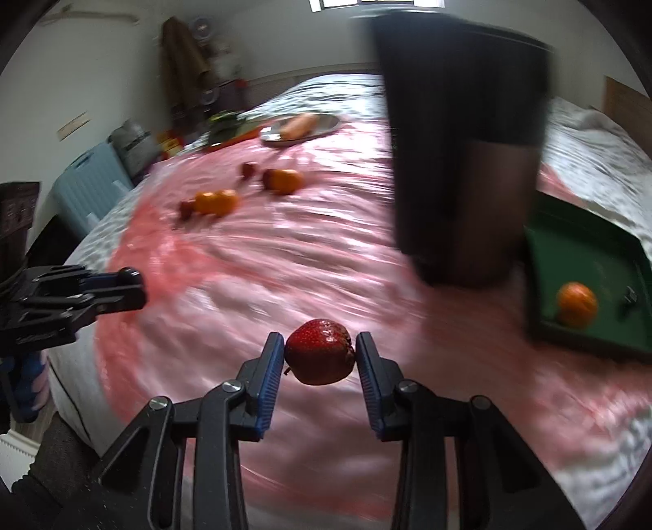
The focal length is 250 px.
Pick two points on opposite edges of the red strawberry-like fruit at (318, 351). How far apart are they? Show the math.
True size ≈ 3.2 cm
Edges: (309, 320), (328, 384)
Apparent size = √((328 - 309)² + (384 - 320)²) = 67 px
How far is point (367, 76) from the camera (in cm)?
103.0
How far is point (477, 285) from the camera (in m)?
0.21
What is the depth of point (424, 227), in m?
0.14
